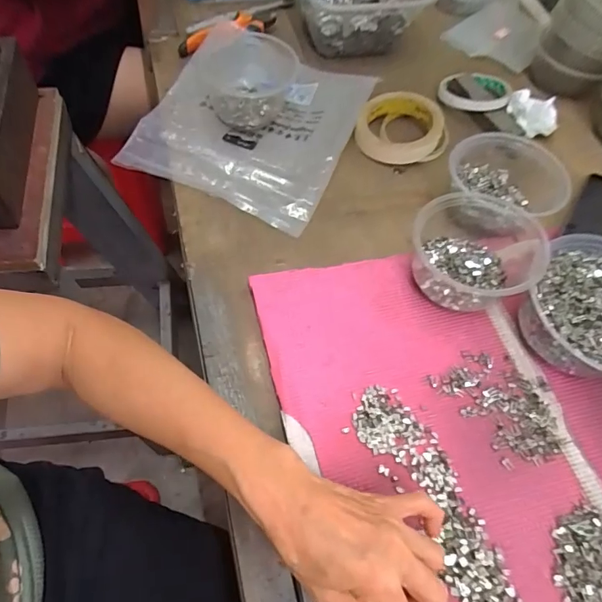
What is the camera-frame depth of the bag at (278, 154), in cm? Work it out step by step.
Edges: (140, 120), (323, 195)
Actual span parallel to the image plane ~ 24.1 cm
Apparent span = sqrt((323 - 140)**2 + (195 - 120)**2) = 198 px
Focal length ~ 450 px
Depth = focal length * actual span / apparent span = 450 * 24.1 / 198 = 54.8 cm
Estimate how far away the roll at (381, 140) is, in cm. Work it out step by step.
Edges: (354, 131), (446, 131)
Actual span parallel to the image plane ~ 11.3 cm
Apparent span = 446 - 354 = 92 px
Depth = focal length * actual span / apparent span = 450 * 11.3 / 92 = 55.3 cm
